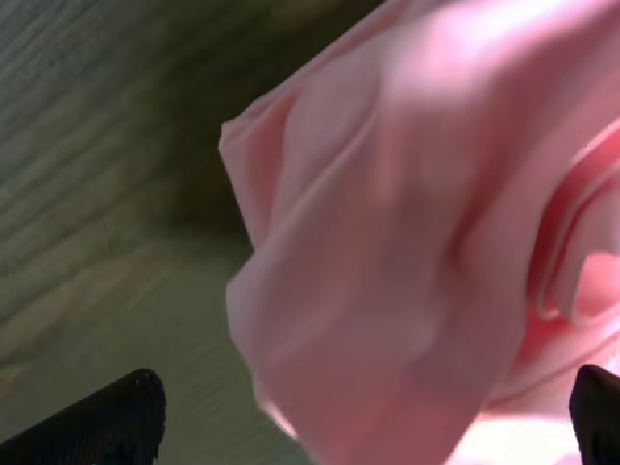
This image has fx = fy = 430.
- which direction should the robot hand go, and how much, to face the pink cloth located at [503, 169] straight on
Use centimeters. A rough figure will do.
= right 3; up 4
